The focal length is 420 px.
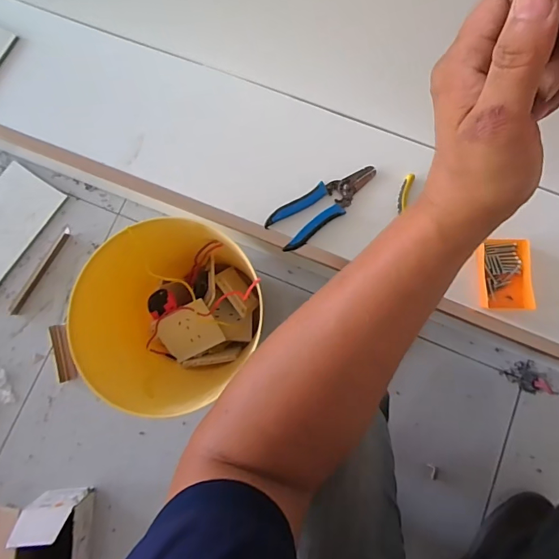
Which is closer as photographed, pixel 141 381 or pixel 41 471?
pixel 141 381

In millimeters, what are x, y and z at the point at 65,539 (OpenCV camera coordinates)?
(-306, 366, 676)

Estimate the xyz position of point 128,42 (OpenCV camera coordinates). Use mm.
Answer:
(-232, -365, 601)

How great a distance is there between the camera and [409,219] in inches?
9.81

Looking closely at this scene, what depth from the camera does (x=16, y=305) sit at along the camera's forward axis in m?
0.857

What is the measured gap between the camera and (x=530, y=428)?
737 millimetres

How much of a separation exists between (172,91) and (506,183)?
1.862ft

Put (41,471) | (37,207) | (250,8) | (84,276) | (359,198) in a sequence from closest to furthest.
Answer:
(84,276)
(359,198)
(250,8)
(41,471)
(37,207)

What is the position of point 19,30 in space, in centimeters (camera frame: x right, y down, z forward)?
(-41.1, -39.6, 62.5)

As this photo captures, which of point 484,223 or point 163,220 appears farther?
point 163,220

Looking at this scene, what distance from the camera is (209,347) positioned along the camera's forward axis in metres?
0.727

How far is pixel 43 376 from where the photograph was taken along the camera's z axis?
80.8cm

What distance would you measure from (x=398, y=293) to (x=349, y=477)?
7.63 inches

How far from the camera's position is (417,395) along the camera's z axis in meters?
0.758

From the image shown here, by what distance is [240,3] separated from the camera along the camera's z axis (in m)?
0.677

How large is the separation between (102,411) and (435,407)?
591 millimetres

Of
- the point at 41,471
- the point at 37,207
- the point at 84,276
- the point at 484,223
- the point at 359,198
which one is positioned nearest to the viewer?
the point at 484,223

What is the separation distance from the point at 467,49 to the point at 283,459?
0.261 metres

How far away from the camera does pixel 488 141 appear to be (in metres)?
0.187

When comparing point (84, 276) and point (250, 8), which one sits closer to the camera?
point (84, 276)

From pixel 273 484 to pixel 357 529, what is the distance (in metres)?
0.140

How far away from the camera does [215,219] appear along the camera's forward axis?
1.990 ft

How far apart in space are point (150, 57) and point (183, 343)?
0.452 m
